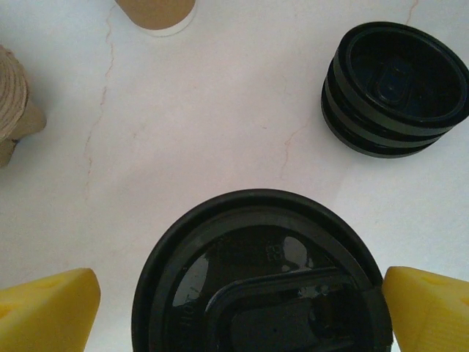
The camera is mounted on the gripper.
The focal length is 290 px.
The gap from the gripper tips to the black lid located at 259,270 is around 0.8 cm.
